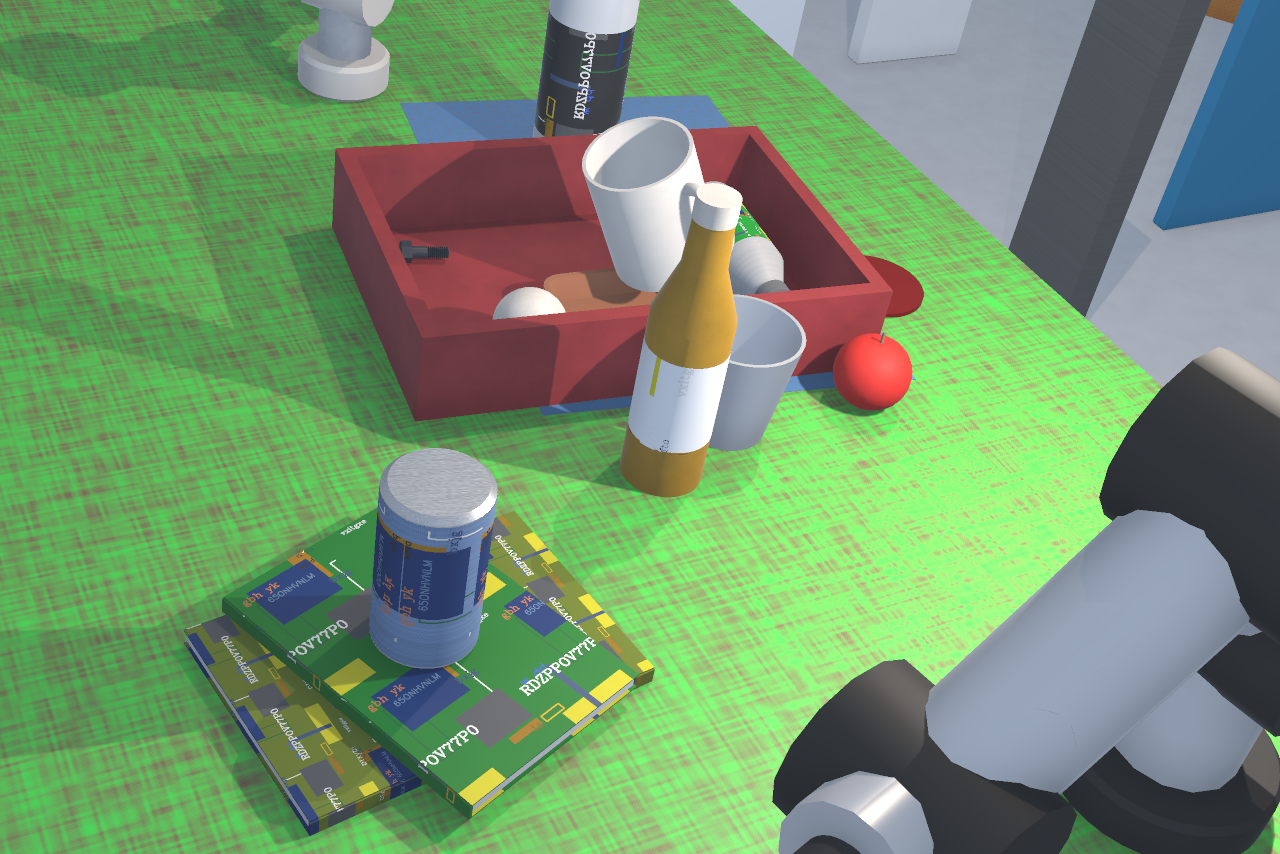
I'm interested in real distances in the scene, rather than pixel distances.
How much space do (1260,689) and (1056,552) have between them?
30.8 centimetres

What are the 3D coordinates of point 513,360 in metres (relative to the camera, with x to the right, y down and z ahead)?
(-0.091, -0.048, 1.172)

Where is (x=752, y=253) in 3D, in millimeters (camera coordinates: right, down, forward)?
(92, -141, 1324)

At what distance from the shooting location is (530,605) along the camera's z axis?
3.332ft

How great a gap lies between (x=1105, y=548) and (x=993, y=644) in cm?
7.5

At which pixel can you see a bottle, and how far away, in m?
(685, 355), 1.075 m

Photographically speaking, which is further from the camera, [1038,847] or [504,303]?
[504,303]

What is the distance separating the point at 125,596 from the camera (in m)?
1.001

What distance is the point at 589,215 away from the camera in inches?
56.13

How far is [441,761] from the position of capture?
0.910 m

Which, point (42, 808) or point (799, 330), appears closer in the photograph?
point (42, 808)

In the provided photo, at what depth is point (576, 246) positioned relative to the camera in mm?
1384

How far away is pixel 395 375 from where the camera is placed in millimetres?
1212

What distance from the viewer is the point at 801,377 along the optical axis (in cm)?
129.1

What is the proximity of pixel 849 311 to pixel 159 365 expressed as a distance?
52.2 centimetres

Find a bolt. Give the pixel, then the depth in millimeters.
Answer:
(421,251), 1322 millimeters

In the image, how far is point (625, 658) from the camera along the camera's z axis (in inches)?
39.74

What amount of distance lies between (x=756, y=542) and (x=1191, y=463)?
0.394 m

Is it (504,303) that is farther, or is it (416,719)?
(504,303)
